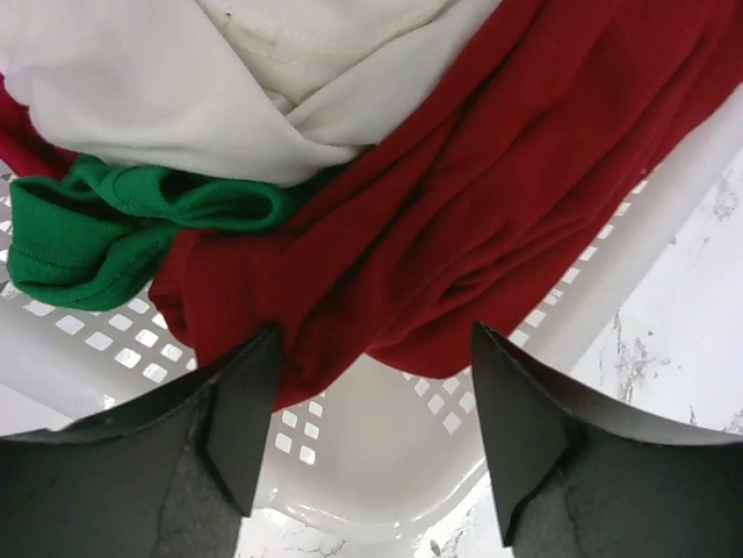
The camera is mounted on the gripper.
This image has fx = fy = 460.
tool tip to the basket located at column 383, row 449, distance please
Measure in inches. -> 2.3
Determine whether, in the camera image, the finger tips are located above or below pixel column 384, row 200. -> below
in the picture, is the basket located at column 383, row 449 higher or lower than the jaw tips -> lower
